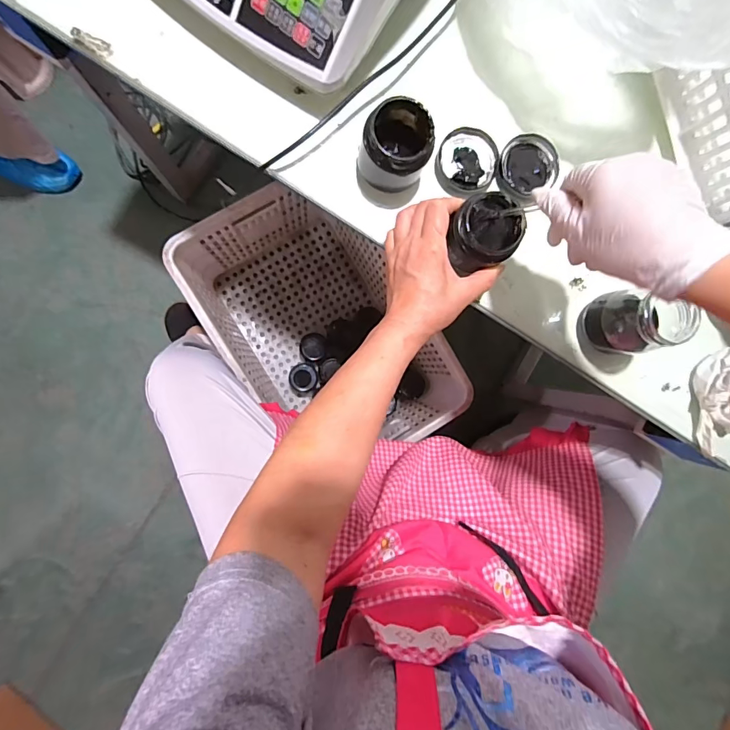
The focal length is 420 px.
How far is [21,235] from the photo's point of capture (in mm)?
974

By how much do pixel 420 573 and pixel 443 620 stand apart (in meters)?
0.153

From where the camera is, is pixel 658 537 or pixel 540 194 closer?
pixel 540 194

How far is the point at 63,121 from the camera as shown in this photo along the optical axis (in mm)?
970

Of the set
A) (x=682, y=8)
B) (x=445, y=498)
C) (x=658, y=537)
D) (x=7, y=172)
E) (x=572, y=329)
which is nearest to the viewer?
(x=682, y=8)

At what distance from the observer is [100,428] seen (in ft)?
3.166

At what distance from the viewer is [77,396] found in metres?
0.977

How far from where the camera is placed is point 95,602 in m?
0.966

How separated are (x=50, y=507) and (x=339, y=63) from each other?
43.88 inches

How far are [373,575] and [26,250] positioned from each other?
1.060 m

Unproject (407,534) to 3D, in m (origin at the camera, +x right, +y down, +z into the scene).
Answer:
(0.052, 0.208, 0.520)

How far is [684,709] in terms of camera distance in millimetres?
1141

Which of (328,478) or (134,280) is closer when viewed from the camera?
(328,478)

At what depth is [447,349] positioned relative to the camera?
0.782m

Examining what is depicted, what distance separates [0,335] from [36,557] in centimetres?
52.2

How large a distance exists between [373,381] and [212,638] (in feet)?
0.677

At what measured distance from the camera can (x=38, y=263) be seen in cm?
96.8

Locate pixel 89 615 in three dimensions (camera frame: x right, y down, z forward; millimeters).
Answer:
(-625, 568, 965)

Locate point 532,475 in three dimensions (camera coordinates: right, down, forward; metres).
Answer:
(0.255, 0.167, 0.645)

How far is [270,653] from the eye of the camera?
0.709 ft

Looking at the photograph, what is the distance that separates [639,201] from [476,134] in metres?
0.230

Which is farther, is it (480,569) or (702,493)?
(702,493)

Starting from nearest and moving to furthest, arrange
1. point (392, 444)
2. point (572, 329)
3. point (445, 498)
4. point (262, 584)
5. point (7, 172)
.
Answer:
point (262, 584), point (572, 329), point (445, 498), point (392, 444), point (7, 172)
